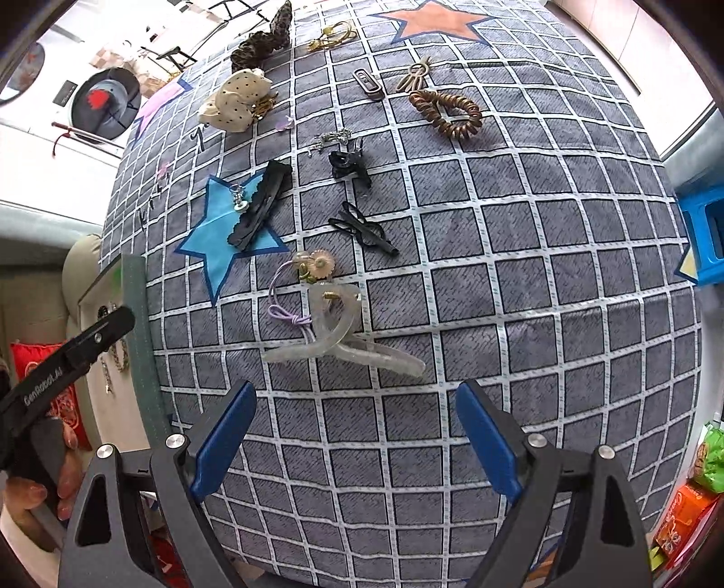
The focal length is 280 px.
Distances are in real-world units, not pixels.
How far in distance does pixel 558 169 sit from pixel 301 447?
29.2cm

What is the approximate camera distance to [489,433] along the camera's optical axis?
7.5cm

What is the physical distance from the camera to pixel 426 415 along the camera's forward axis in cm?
17.1

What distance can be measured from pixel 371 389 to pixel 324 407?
0.038m

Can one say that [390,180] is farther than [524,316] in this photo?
Yes

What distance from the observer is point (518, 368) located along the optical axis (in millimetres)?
156

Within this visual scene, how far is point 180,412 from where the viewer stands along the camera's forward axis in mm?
234

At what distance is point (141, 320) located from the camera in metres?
0.244

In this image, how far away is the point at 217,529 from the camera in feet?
0.719

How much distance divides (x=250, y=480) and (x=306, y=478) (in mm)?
62

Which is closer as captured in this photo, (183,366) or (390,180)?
(390,180)

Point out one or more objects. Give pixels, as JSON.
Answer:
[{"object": "purple tie", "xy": [286, 315]}]

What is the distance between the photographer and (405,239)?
0.182 metres

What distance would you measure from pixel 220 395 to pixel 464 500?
0.721 feet

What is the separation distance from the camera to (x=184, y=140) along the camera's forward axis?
0.263 m

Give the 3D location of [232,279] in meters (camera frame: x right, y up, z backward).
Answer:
(-0.103, 0.025, -0.219)

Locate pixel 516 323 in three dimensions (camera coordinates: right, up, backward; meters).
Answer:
(0.104, -0.009, -0.158)

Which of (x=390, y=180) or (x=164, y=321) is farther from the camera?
(x=164, y=321)
